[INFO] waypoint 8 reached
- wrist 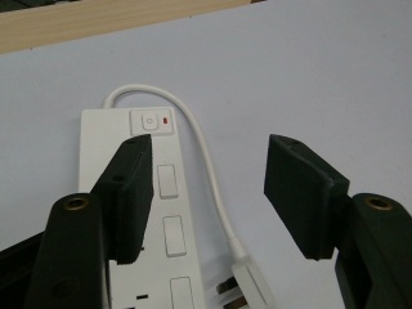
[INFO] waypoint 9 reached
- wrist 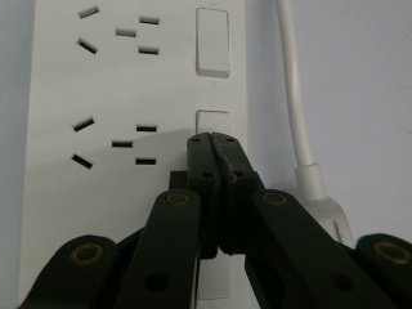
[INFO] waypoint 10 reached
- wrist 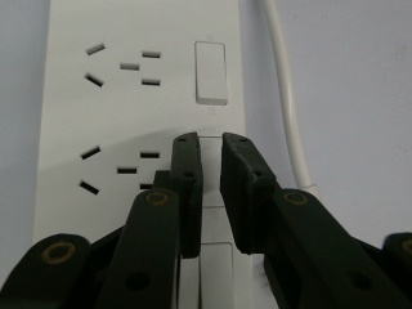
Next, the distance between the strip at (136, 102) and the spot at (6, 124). They're about 6.4 cm apart.
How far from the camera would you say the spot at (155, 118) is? 11.6 cm from the camera.
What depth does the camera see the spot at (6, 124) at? It's roughly 12.3 cm from the lens.
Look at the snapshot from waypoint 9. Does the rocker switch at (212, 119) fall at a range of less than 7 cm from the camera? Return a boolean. false
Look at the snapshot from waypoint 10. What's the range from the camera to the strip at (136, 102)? 11.5 cm, roughly.
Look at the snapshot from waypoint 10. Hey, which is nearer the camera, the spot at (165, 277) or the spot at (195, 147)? Going with the spot at (165, 277).
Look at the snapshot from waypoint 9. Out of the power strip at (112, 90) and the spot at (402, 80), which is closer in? Going with the power strip at (112, 90).
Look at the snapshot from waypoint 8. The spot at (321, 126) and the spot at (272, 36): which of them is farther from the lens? The spot at (272, 36) is more distant.
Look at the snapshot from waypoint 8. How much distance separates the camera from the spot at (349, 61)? Depth: 38.1 cm.
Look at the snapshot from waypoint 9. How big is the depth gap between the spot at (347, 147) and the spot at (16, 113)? 4.2 cm more distance.
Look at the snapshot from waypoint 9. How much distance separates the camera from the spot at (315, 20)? That's 16.1 cm.
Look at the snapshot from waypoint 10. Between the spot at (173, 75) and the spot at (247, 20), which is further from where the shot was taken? I think the spot at (247, 20).
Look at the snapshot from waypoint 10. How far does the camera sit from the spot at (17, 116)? Somewhere near 12.4 cm.
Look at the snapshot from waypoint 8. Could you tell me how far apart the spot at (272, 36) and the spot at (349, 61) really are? Straight line: 10.8 cm.
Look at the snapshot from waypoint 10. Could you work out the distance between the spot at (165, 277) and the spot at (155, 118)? ~7.7 cm
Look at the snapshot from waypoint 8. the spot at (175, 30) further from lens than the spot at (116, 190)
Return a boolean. true
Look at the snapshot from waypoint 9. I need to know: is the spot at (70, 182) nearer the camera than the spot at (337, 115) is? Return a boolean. true
